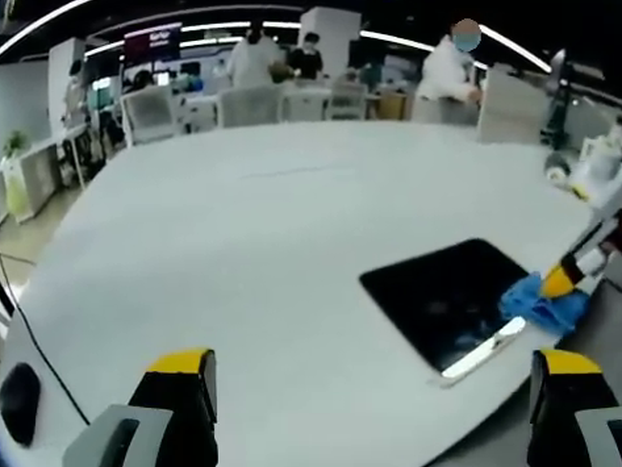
Quick one: depth of the spot at (554, 372)? In m, please. -> 0.065
Quick one: depth of the spot at (492, 104)? In m, please. -> 0.991
Quick one: depth of the spot at (174, 271)? In m, please. -> 0.336
Quick one: depth of the spot at (439, 379)? In m, please. -> 0.203
Quick one: depth of the spot at (517, 234)? In m, please. -> 0.405
Quick one: depth of the spot at (350, 265)? In m, please. -> 0.349
please estimate depth for the spot at (354, 84)
In m, please. -> 3.117
The spot at (350, 265) from the spot at (517, 234), distance? In m, please. -> 0.326
